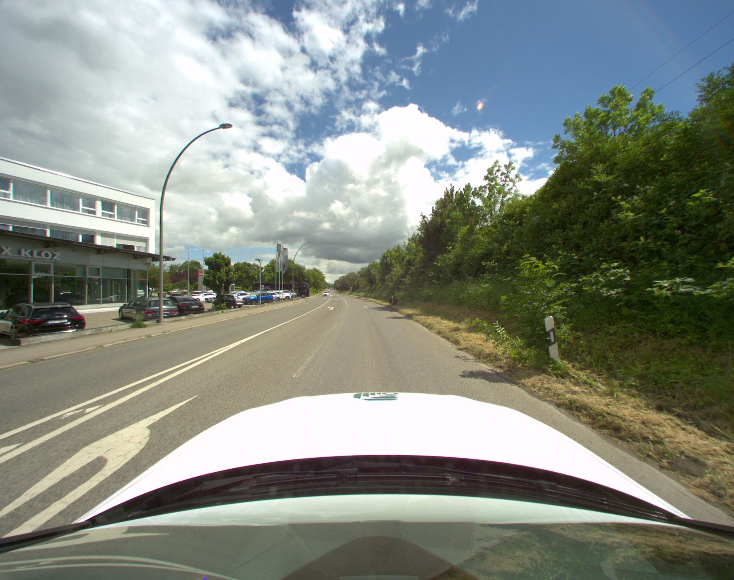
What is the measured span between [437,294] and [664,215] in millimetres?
11456

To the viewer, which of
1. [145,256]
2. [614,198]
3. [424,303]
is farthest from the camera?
[145,256]

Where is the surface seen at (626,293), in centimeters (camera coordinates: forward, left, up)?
(476, -441, -9)

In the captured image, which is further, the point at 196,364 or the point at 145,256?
the point at 145,256

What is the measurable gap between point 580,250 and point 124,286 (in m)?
38.6

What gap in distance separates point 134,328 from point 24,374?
7.40m

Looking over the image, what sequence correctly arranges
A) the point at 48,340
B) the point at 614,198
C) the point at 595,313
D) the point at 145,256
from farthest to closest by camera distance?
the point at 145,256 → the point at 48,340 → the point at 614,198 → the point at 595,313

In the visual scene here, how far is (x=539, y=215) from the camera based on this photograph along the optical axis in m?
9.14

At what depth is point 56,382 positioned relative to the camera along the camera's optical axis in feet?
16.2

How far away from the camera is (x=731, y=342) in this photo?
131 inches

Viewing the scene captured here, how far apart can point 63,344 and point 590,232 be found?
620 inches

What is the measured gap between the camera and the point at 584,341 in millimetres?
5142

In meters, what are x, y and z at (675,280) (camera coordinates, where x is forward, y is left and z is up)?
(4.42, -4.88, 0.13)

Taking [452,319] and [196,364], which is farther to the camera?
[452,319]

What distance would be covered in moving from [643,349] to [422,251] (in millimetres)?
24126

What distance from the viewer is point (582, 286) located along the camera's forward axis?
5335 mm

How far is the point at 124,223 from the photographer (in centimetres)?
2596

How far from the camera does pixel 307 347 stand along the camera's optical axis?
7.30 m

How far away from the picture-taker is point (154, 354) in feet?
23.4

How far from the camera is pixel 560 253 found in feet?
23.5

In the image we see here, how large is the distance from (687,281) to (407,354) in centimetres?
470

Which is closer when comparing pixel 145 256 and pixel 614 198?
pixel 614 198

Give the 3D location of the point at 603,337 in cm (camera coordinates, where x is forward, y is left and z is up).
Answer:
(498, -419, -88)
